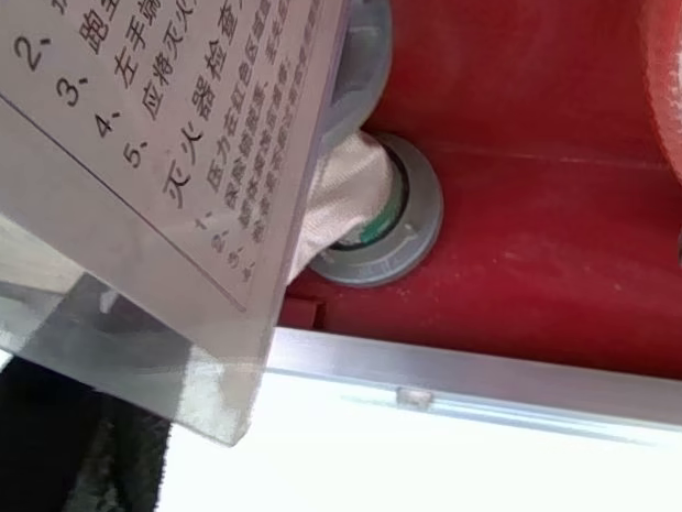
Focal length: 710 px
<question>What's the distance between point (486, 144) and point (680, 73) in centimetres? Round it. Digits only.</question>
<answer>35</answer>
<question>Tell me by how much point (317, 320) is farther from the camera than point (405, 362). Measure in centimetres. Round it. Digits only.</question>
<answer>8</answer>
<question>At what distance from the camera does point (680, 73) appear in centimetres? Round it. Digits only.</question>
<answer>14</answer>
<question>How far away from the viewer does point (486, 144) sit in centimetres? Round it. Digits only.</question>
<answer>49</answer>
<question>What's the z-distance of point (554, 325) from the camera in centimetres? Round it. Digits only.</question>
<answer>46</answer>
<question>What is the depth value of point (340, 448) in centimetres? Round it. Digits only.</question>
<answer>45</answer>
